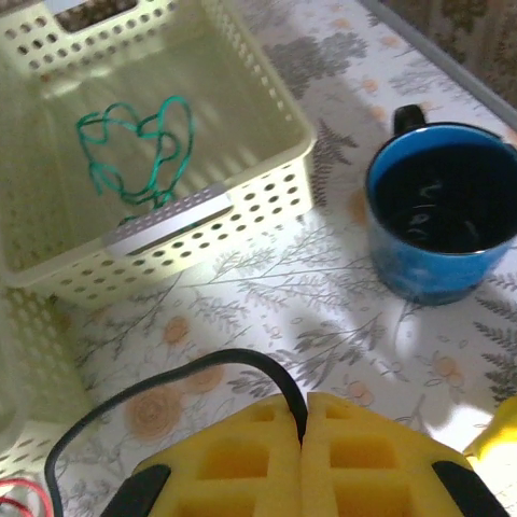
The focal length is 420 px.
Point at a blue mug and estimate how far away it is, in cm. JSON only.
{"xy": [422, 269], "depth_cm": 22.9}
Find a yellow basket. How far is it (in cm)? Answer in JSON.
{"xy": [167, 220], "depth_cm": 24.8}
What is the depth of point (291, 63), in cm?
41.2
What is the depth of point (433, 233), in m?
0.299
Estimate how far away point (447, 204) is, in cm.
28.8
